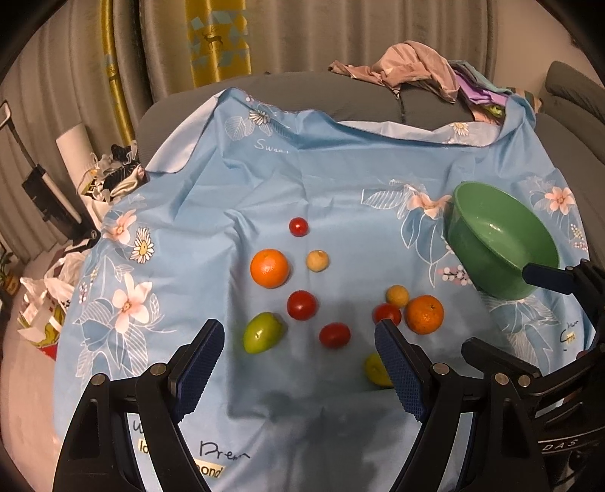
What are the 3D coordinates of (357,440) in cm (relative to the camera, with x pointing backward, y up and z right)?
(-14.1, -14.5, 4.5)

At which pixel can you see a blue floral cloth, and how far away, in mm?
[325,189], 380 mm

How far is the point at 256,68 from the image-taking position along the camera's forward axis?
73.5cm

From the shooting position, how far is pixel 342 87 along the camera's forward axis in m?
0.493

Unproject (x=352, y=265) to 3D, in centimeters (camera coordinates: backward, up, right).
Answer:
(-29.3, -0.8, 6.6)

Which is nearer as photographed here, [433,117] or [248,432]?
[248,432]

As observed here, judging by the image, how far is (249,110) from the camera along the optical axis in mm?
481

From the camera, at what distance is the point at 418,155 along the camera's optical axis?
0.509 meters

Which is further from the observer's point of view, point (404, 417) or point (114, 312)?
point (114, 312)

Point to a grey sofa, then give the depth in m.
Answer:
[303,90], 0.484 m

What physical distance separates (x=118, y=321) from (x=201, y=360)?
10.16 inches

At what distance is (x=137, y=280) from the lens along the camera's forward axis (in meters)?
0.273

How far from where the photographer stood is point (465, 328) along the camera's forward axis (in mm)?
200

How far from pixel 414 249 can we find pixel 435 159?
36.4 cm

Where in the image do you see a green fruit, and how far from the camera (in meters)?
[262, 332], 0.209 meters

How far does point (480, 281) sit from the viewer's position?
0.231m

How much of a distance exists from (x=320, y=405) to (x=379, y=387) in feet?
0.210

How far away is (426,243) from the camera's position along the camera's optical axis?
283 millimetres

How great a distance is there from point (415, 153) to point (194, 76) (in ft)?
3.061
